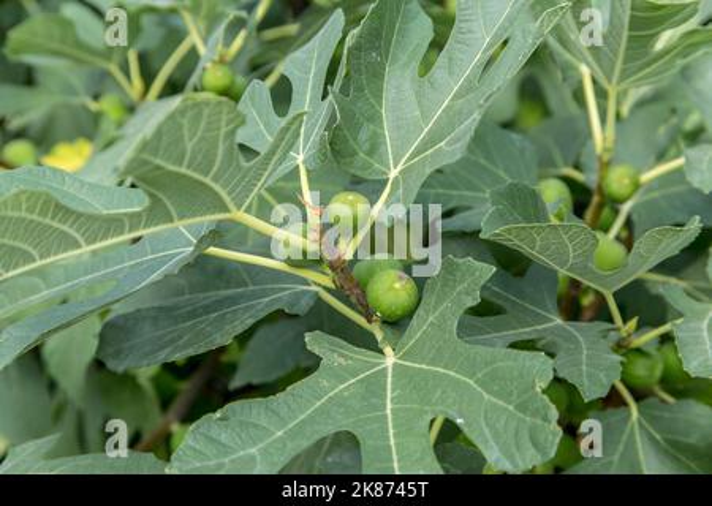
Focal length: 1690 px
Query: What's the distance to the large lobed leaf at (393, 397) from the camera position? Give it in mm.
Result: 813
Query: What's the distance to the unripe green fig at (393, 294) from the camera position? Give it in mm.
Result: 842
Query: What's the straight distance from the unripe green fig at (393, 294) over to the large lobed leaf at (393, 397)? Give it in mm.
Result: 56
Query: Would the unripe green fig at (393, 294) make it through a 45 mm-wide passage?
Result: yes
